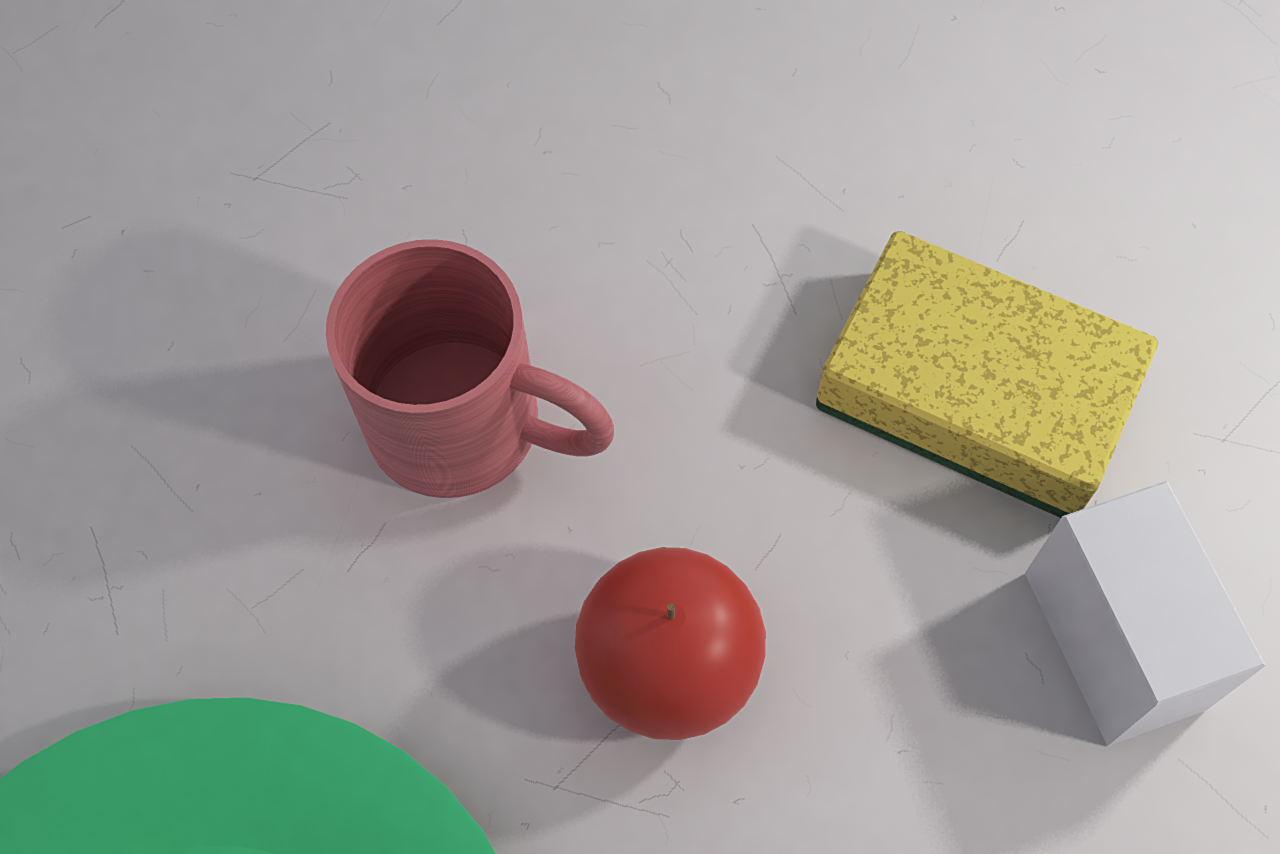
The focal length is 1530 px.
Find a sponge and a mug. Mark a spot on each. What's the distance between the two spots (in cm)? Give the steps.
Sponge: at (986, 375), depth ≈ 57.6 cm
Mug: at (441, 351), depth ≈ 61.7 cm
Offset in the image plane ≈ 21.1 cm
Depth offset = 61.7 - 57.6 = 4.1 cm
Straight-line distance = √(offset in the image plane² + depth offset²) = √(21.1² + 4.1²) = 21.5 cm
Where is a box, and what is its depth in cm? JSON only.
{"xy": [1140, 613], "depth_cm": 50.9}
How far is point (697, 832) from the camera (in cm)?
54.1
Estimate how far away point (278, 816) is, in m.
0.537
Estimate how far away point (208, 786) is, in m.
0.539
